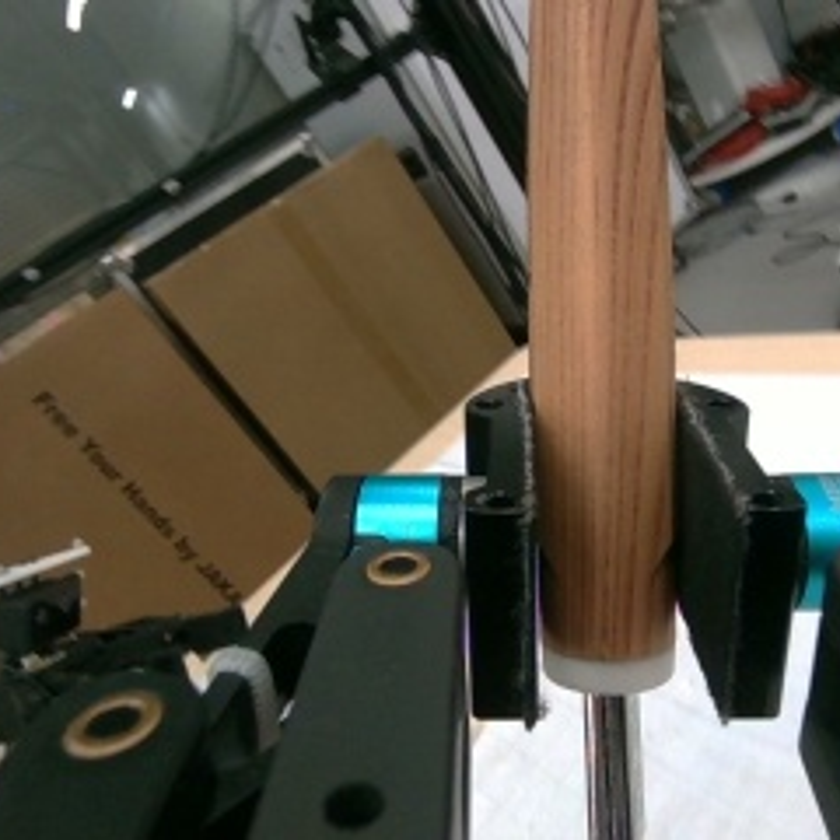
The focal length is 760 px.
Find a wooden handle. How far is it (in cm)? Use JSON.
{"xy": [596, 190], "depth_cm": 8.9}
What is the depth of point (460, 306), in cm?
227.9
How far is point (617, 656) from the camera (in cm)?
8.9
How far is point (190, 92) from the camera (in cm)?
252.8
